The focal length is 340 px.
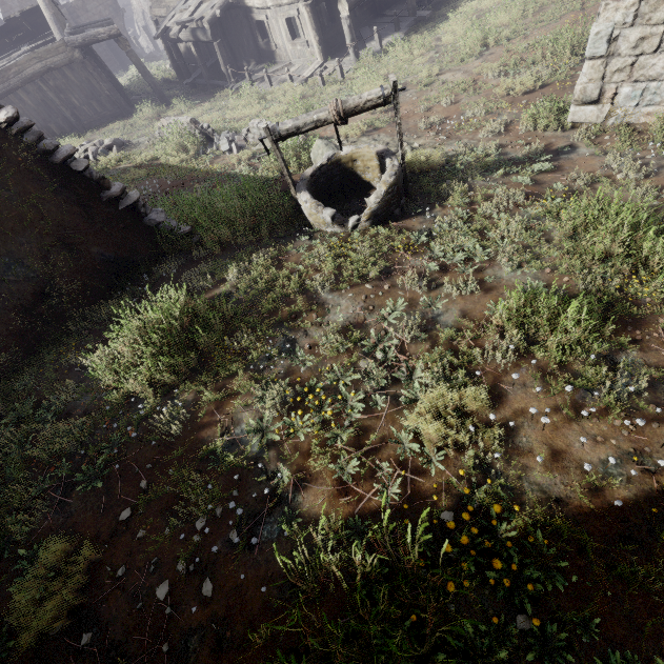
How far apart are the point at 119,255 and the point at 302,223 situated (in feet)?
10.9

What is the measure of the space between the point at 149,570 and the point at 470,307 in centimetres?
436

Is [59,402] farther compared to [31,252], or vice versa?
[31,252]

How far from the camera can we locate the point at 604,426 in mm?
2885

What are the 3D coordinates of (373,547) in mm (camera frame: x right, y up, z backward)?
(338, -1775, -2779)

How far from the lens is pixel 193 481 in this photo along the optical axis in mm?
3426

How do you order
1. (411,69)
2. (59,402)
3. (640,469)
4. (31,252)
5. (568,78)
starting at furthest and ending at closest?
(411,69)
(568,78)
(31,252)
(59,402)
(640,469)

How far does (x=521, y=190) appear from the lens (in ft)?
19.5

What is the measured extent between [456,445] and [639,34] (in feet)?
25.0

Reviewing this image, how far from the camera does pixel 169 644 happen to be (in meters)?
2.58

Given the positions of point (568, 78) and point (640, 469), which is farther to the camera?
point (568, 78)

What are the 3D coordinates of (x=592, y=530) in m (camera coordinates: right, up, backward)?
(1.89, -1.44, -2.44)

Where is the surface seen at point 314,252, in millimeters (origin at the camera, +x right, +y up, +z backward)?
(-311, 1396, -5869)

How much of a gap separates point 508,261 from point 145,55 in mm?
50009

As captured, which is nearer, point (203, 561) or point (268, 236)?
point (203, 561)

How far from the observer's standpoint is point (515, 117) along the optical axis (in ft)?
26.6

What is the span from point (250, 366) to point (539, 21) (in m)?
15.7

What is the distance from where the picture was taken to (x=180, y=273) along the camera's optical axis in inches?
242

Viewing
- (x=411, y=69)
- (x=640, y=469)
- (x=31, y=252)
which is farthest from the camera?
(x=411, y=69)

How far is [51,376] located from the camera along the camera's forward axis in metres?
4.82

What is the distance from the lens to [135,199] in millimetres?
5913

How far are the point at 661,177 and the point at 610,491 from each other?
5.67 metres

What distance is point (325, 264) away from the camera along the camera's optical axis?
5542 millimetres
